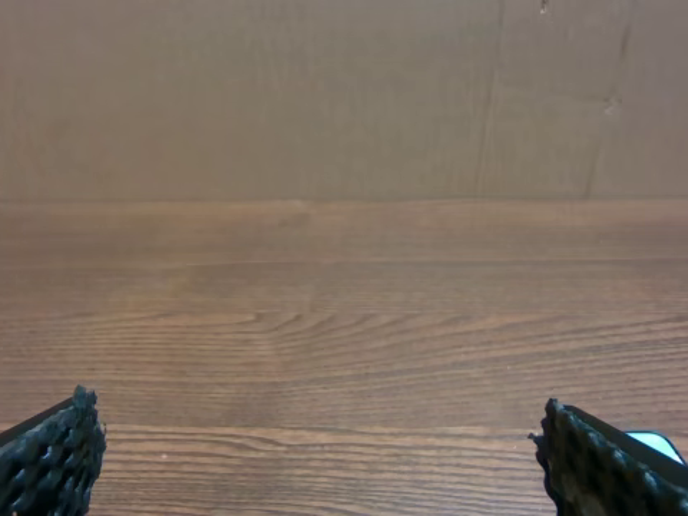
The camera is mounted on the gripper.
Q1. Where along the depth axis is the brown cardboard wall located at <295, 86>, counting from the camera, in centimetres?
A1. 55.9 cm

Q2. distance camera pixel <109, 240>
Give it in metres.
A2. 0.527 m

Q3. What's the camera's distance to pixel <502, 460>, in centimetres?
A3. 27.9 cm

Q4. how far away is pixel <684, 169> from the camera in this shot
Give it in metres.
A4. 0.607 m

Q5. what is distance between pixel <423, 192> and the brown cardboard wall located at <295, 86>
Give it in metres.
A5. 0.212 m

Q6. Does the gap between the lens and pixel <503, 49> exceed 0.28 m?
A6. Yes

